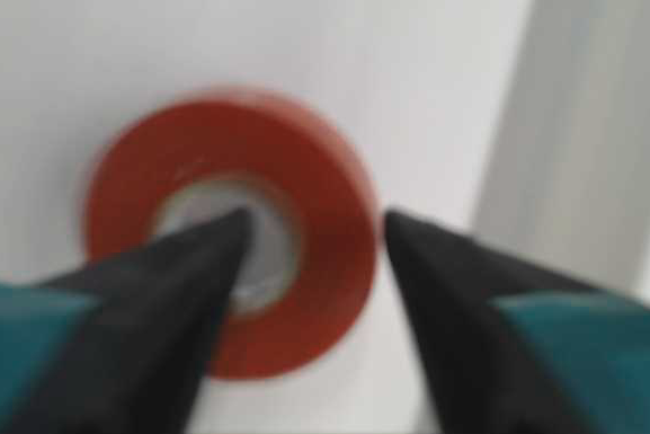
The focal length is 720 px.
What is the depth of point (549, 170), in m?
0.20
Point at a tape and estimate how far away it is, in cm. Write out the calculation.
Position in the image: (220, 150)
Edges: (136, 123), (351, 324)
Span in pixels = √((351 − 136)² + (324 − 123)²) = 294 px
True span ≈ 7.3 cm
Depth = focal length × true span / span in pixels = 720 × 7.3 / 294 = 17.9 cm
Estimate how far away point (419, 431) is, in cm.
20.6
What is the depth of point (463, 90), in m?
0.20
